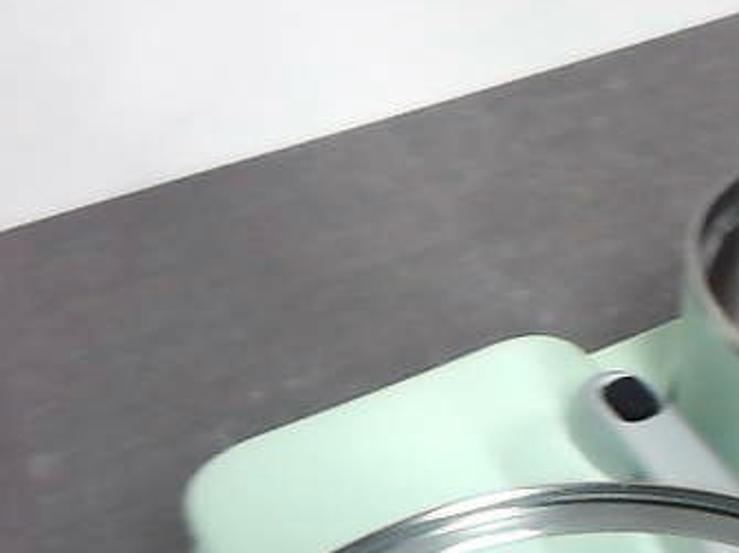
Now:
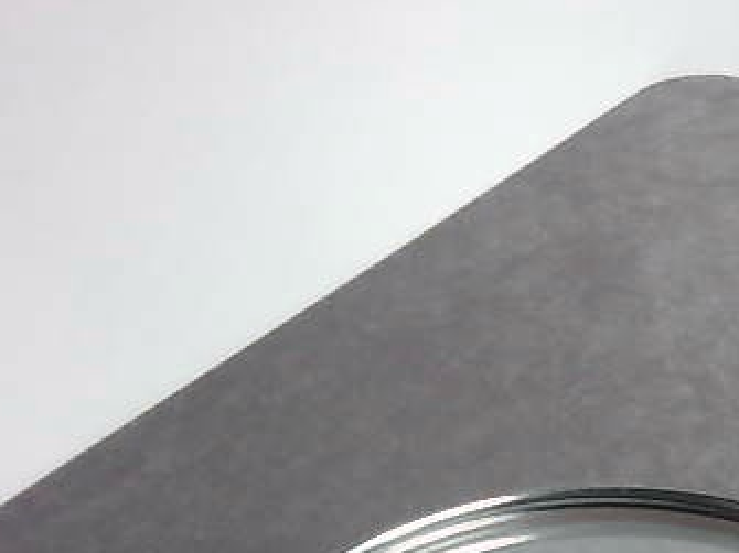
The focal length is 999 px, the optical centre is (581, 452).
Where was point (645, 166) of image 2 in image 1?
out of view
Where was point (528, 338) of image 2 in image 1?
out of view
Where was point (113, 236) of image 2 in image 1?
out of view
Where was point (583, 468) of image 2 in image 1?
out of view
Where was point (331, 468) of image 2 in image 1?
[731, 122]
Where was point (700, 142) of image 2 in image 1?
out of view
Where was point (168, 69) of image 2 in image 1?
out of view
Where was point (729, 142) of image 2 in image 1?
out of view
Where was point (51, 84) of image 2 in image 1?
out of view
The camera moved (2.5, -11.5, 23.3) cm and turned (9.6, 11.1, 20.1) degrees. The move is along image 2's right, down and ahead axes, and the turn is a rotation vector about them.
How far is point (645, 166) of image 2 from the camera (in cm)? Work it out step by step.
In image 1: out of view, so can't triangulate
Depth ≈ 69.4 cm
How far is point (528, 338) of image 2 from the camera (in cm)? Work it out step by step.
In image 1: out of view, so can't triangulate
Depth ≈ 54.8 cm
